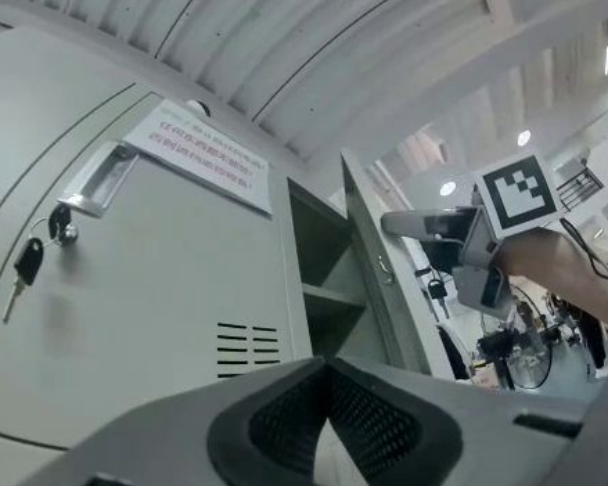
<question>Say the depth of the spot at (209,273). Report lengths in millimetres. No need to be exact. Just the number.</question>
<answer>204</answer>
<question>Say the depth of the spot at (227,261). Report lengths in millimetres. No need to be exact. Just the number.</question>
<answer>228</answer>
<question>Say the depth of the spot at (489,111). Report lengths in millimetres. No need to be exact. Just the number.</question>
<answer>2909</answer>
<question>Say the depth of the spot at (306,171). Report lengths in millimetres. No need to be exact. Just the number.</question>
<answer>1588</answer>
<question>Say the depth of the spot at (153,291). Report lengths in millimetres. No need to be exact. Just the number.</question>
<answer>155</answer>
<question>Say the depth of the spot at (177,294). Report lengths in millimetres. No need to be exact. Just the number.</question>
<answer>170</answer>
<question>the depth at the spot at (272,231)? Report lengths in millimetres. No need to be exact. Just the number.</question>
<answer>311</answer>
<question>Compute the norm of the vector from the spot at (306,171) to the spot at (177,294). Report lengths in millimetres. No need to be exact. Just the number.</question>
<answer>1547</answer>
